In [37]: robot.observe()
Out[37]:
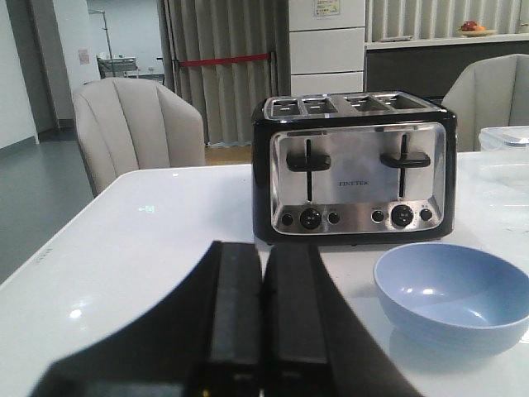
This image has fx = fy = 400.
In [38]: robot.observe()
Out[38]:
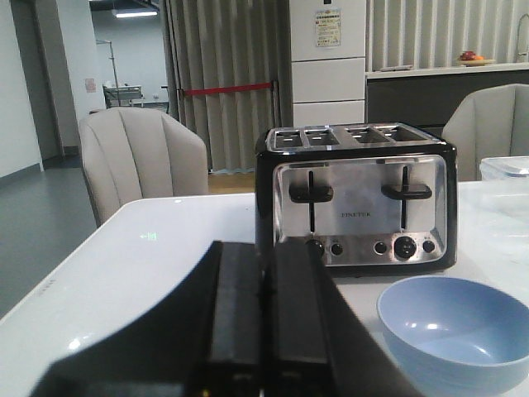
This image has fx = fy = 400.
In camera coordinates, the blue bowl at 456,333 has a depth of 16.0 in.
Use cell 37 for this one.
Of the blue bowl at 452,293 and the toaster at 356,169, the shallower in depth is the blue bowl.
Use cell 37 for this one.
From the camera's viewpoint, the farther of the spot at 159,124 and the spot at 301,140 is the spot at 159,124.
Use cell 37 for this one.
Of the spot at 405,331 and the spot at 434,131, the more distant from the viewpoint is the spot at 434,131.
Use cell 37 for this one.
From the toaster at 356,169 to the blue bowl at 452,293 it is 6.9 in.
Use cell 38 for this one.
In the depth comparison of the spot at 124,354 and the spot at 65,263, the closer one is the spot at 124,354.
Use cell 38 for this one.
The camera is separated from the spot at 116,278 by 22.9 in.
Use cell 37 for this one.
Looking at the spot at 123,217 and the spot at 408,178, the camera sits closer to the spot at 408,178.
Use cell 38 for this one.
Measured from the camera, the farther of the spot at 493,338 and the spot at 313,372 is the spot at 493,338.
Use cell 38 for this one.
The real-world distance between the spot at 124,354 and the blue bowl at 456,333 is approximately 16.6 in.
